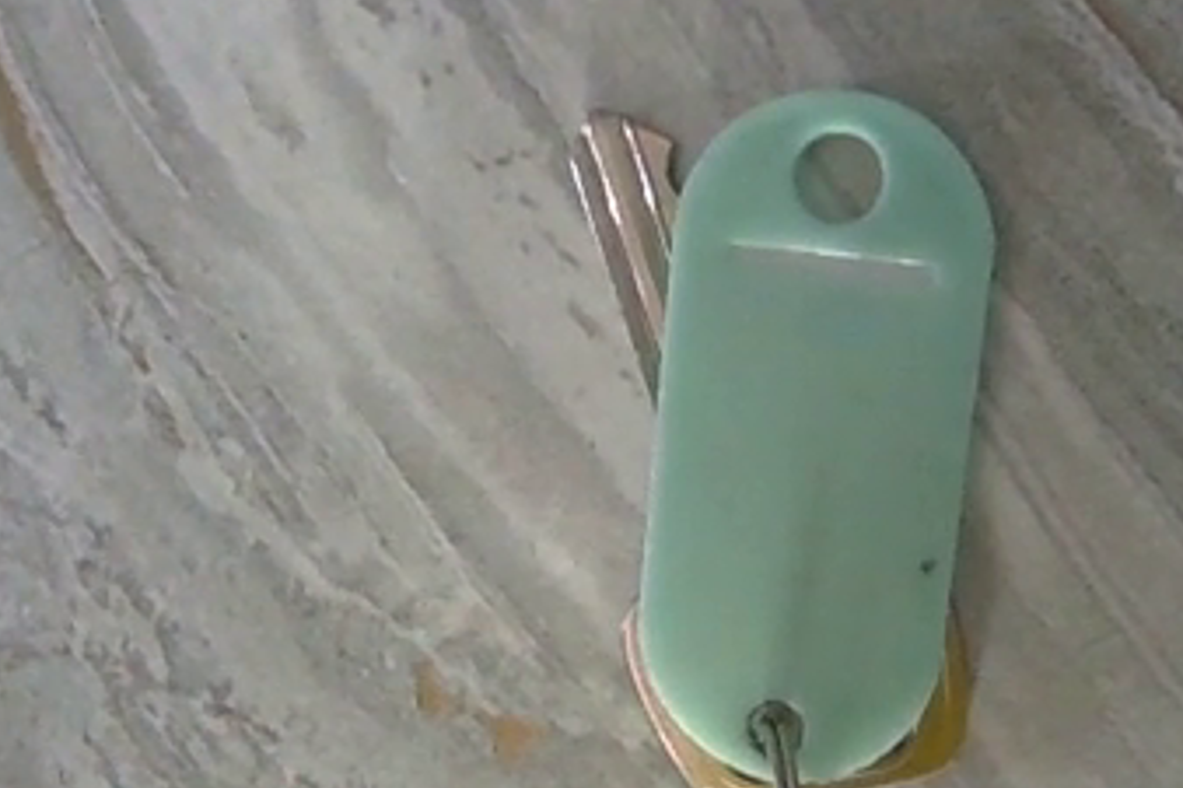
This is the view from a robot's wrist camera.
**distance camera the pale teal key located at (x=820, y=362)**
About 0.093 m

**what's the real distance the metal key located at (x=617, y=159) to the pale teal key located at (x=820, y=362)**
About 0.022 m

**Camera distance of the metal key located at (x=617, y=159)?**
About 0.099 m

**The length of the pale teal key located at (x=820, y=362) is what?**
About 0.042 m

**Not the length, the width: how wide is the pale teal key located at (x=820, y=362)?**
About 0.022 m

